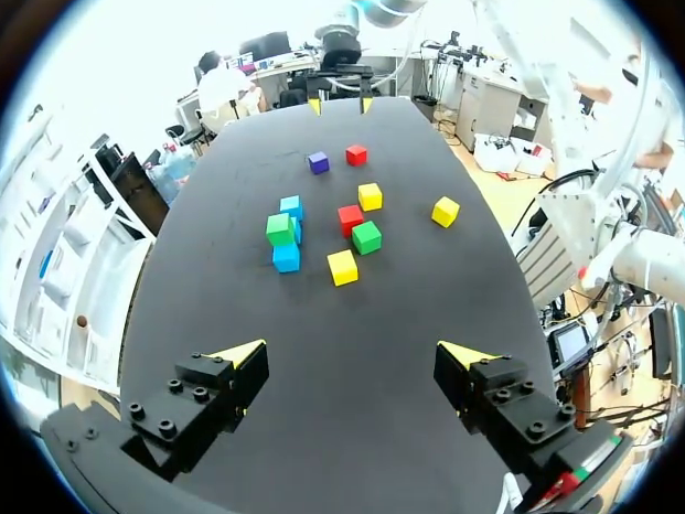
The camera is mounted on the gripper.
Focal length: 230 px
[request] How much distance separates the camera from point <539, 274>?
[reply] 49cm
[request] Quick check: how far is point <461, 226> from point <446, 89>?
[reply] 261cm
[request] Checking: how far is point <446, 89> from my camera right now?
[reply] 192cm
[request] Give the depth of point <260, 415> relative to the camera.
[reply] 22cm
[request] What is the distance between the camera and point <361, 68>?
[reply] 35cm
[request] Tell me how far into the scene point <405, 417> sits, measured from the camera.
[reply] 20cm
